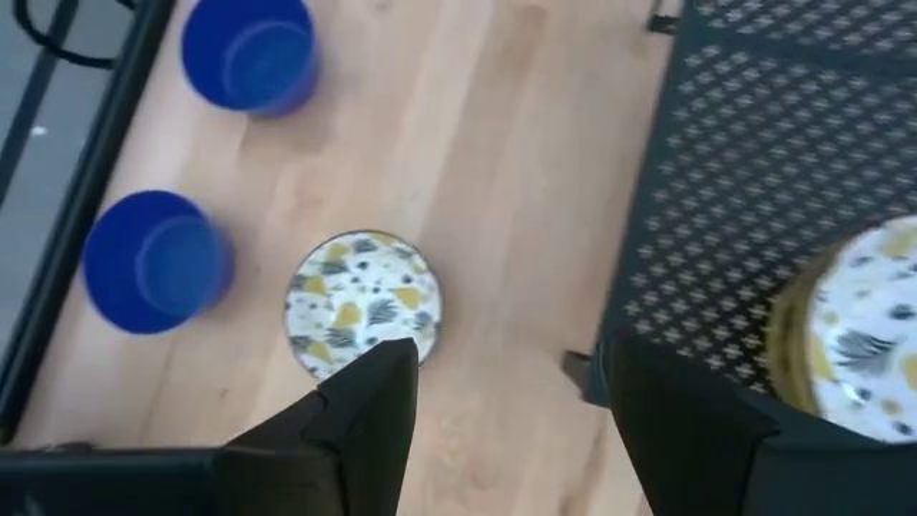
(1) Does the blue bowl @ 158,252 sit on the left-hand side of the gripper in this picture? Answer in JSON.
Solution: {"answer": true}
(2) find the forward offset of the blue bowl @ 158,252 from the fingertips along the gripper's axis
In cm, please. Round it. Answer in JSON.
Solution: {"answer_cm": 30}
